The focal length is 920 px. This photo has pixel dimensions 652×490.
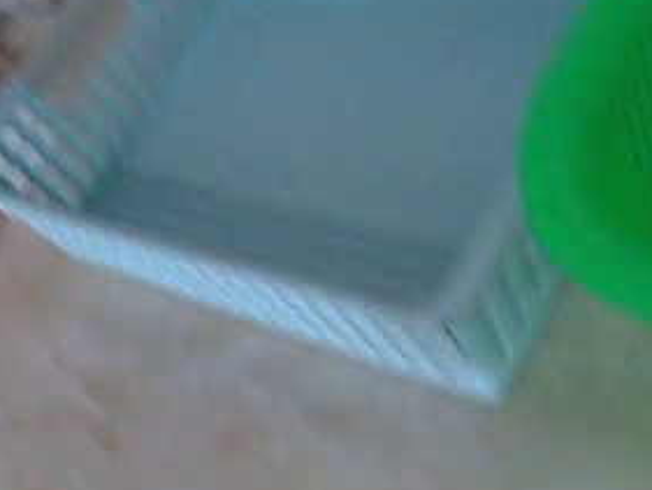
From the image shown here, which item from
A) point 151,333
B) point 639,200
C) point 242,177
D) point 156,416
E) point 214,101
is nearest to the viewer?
point 639,200

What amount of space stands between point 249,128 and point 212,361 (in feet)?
0.45

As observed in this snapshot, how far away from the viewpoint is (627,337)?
0.34m

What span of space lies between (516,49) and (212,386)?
207 millimetres

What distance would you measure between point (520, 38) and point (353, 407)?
19.0cm

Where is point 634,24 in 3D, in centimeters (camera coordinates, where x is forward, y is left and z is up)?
(30.5, -9.5, 6.7)

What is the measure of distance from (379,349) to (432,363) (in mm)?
27

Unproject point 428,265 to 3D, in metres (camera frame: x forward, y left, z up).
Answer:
(0.397, -0.042, -0.010)

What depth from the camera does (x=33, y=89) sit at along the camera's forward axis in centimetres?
47.1

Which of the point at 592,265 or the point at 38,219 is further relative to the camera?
the point at 38,219

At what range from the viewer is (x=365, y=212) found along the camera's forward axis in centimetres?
42.7

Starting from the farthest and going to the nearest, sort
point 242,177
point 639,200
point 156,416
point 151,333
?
point 242,177
point 151,333
point 156,416
point 639,200

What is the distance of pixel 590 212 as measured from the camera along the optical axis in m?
0.27

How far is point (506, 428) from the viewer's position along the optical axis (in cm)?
34.4

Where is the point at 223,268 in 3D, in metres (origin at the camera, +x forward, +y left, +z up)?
(0.338, 0.038, -0.009)

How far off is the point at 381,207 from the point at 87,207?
17.8cm

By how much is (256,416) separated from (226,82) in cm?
21.1

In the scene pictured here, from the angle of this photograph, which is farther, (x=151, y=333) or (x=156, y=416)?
(x=151, y=333)

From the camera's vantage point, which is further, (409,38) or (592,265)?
(409,38)

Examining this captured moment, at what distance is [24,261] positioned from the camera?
20.55 inches

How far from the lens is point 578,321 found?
35.6 centimetres

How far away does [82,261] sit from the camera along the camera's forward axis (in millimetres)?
499

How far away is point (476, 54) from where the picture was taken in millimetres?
451
